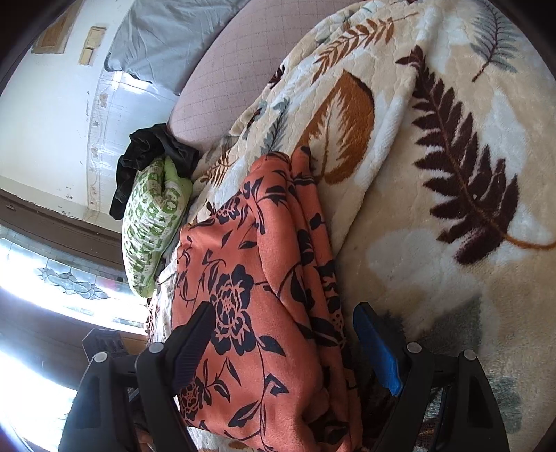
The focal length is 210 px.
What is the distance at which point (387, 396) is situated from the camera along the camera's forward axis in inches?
3.51

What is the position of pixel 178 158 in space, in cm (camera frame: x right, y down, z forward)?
(-27.7, -23.0, 49.0)

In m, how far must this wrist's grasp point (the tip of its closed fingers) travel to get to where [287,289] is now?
0.021

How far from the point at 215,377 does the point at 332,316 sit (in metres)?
0.110

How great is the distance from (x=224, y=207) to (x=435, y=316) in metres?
0.212

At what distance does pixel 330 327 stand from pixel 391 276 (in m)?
0.047

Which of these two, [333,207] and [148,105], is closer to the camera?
[333,207]

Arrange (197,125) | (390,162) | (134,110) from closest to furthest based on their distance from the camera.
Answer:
(390,162)
(197,125)
(134,110)

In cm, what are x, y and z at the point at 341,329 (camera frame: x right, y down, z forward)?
(3.5, 5.1, 11.8)

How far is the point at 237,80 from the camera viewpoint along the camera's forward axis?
347 millimetres

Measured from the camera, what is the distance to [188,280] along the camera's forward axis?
22.5cm

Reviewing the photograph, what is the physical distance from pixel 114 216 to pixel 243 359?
753mm

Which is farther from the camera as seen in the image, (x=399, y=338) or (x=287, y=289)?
(x=287, y=289)

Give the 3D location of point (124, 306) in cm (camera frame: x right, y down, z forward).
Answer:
(-90.2, 35.4, 94.0)

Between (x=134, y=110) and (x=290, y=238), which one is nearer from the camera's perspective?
(x=290, y=238)

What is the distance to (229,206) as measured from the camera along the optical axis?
211mm

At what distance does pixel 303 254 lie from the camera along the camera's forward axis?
0.133 m

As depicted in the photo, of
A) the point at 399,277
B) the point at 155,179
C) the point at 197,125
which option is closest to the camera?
the point at 399,277

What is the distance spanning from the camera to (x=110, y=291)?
0.913 meters

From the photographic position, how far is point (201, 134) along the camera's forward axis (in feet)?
1.466

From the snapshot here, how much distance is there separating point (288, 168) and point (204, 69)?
1.381ft

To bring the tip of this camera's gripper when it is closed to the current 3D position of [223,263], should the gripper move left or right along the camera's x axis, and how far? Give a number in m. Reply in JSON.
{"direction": "left", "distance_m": 0.051}

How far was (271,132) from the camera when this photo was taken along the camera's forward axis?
285 mm

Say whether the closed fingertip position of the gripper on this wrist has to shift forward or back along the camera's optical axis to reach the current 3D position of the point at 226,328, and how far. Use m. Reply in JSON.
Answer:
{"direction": "forward", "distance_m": 0.021}

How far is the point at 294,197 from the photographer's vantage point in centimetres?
16.1

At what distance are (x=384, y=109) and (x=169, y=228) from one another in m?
0.557

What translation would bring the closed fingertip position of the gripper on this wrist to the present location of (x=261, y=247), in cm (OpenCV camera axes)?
(-1.4, -3.5, 0.9)
